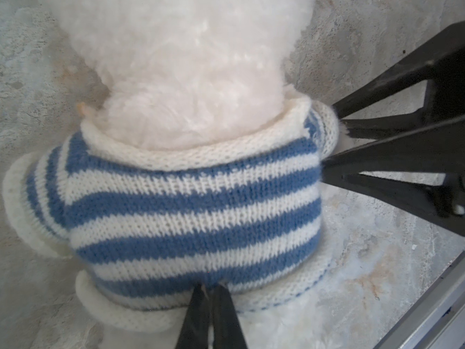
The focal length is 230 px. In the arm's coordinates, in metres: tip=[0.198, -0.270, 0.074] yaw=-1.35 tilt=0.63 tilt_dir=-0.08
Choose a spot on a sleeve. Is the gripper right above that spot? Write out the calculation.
Sleeve: pixel (32, 184)
Going straight down, the gripper lands at: (186, 252)
Offset right in the image ≈ -0.072 m
Offset up in the image ≈ 0.043 m
Image right, in the arm's axes = (cos(yaw), sin(yaw)) = (cos(-1.35), sin(-1.35)) = (0.219, -0.976)
Image up, in the arm's axes = (-sin(yaw), cos(yaw)) = (0.976, 0.219)
Move = offset right × image right + offset up × image up = -0.072 × (0.219, -0.976) + 0.043 × (0.976, 0.219) = (0.026, 0.080) m
New position = tip + move = (0.198, -0.270) + (0.026, 0.080) = (0.224, -0.190) m
Length of the move = √(0.026² + 0.080²) = 0.084 m
Lined up (within 0.02 m)? 0.084 ≥ 0.02, so no
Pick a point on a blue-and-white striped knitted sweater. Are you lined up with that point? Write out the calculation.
Blue-and-white striped knitted sweater: pixel (169, 220)
Going straight down, the gripper lands at: (186, 252)
Offset right in the image ≈ -0.017 m
Offset up in the image ≈ 0.029 m
Image right, in the arm's axes = (cos(yaw), sin(yaw)) = (cos(-1.35), sin(-1.35)) = (0.219, -0.976)
Image up, in the arm's axes = (-sin(yaw), cos(yaw)) = (0.976, 0.219)
Move = offset right × image right + offset up × image up = -0.017 × (0.219, -0.976) + 0.029 × (0.976, 0.219) = (0.025, 0.023) m
New position = tip + move = (0.198, -0.270) + (0.025, 0.023) = (0.223, -0.247) m
Length of the move = √(0.025² + 0.023²) = 0.034 m
Lined up (within 0.02 m)? 0.034 ≥ 0.02, so no
